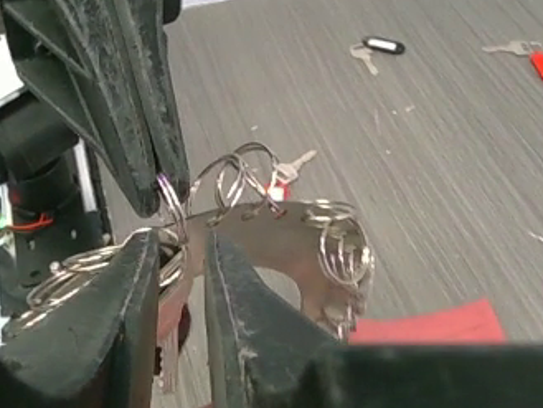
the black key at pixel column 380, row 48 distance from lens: 756 millimetres
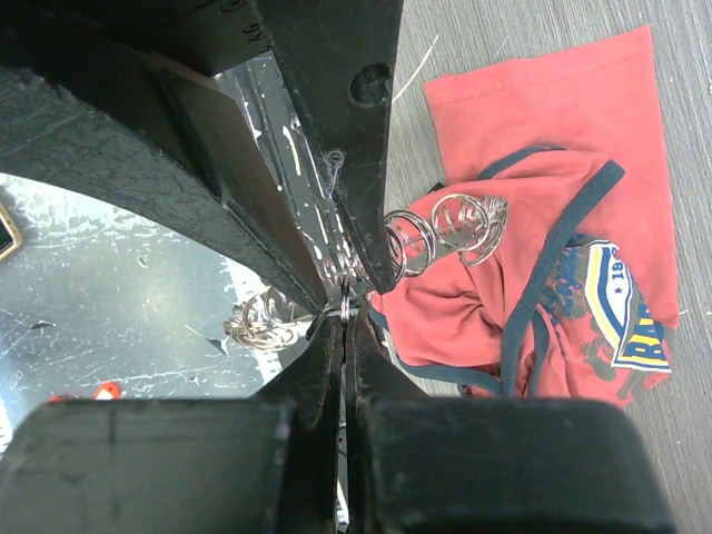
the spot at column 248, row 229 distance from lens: 106 millimetres
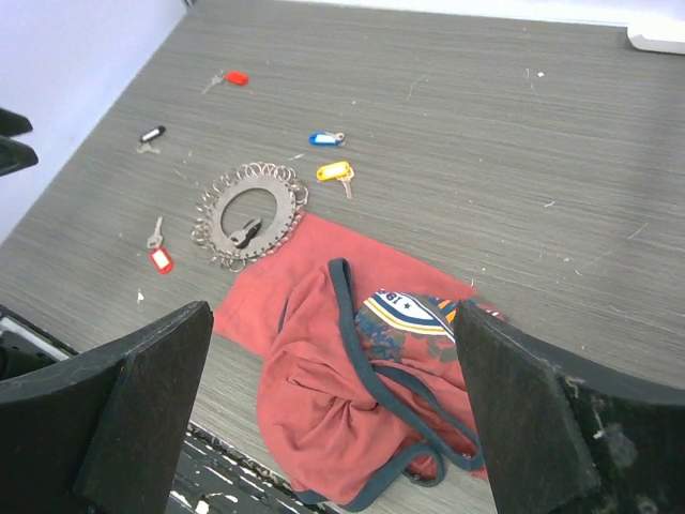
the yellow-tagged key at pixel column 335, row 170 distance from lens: 571 millimetres
